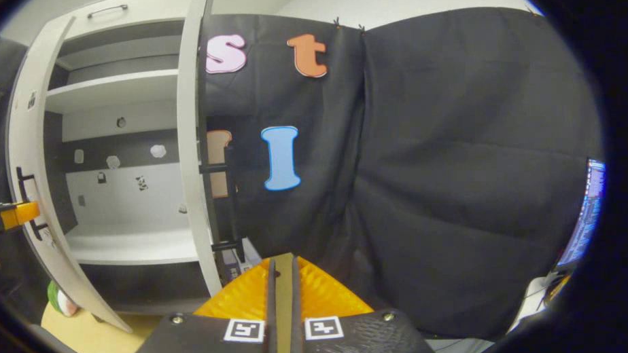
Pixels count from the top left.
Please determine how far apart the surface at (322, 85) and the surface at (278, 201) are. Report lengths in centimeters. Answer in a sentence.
A straight line from the surface at (322, 85) to the surface at (278, 201) would be 73.8 cm long.
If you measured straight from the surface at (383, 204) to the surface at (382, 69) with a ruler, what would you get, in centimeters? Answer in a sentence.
The vector from the surface at (383, 204) to the surface at (382, 69) has a length of 78.3 cm.
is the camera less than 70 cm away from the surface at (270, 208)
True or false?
False.
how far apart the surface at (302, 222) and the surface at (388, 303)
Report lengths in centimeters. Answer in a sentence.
The distance separating the surface at (302, 222) and the surface at (388, 303) is roughly 81.9 cm.
